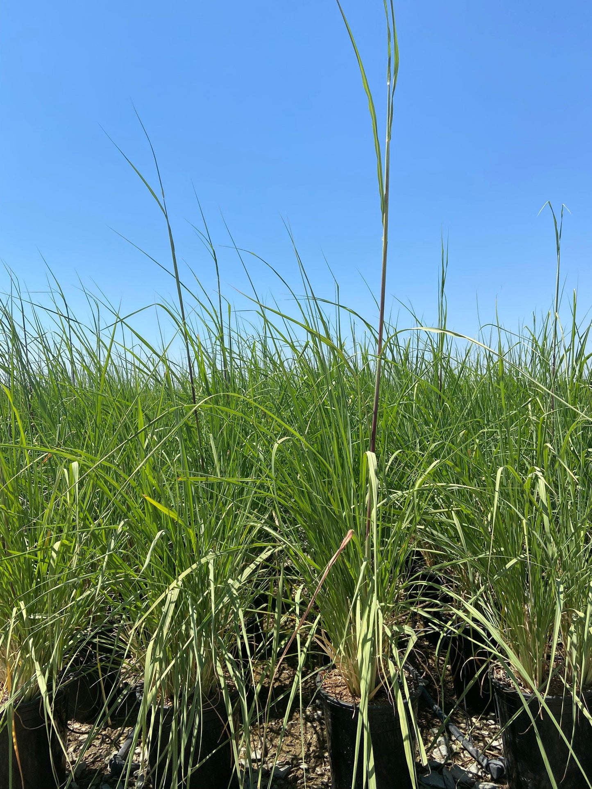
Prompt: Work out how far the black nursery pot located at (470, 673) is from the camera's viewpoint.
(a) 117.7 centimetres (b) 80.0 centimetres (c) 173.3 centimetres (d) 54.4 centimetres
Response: a

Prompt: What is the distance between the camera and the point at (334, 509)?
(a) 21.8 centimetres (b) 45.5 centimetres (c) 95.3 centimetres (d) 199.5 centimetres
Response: c

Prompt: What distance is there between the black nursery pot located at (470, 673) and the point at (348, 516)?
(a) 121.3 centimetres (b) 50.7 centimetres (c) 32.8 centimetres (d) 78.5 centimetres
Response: b

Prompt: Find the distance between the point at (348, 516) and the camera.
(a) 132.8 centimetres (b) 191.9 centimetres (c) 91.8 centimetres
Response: c

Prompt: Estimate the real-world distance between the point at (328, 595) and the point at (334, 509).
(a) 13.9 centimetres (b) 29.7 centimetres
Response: a

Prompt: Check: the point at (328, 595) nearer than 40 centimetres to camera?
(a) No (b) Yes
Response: a

